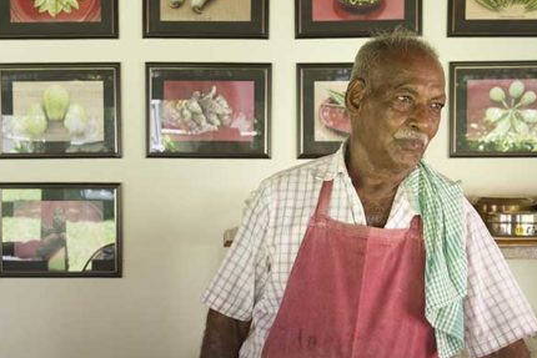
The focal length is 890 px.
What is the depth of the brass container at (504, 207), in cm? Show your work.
Edges: (478, 212), (532, 200)
True span: about 22.4 cm
Span in pixels = sqrt((532 - 478)^2 + (212 - 200)^2) = 55 px
Distance = focal length * true span / span in pixels = 890 * 22.4 / 55 = 362.5 cm
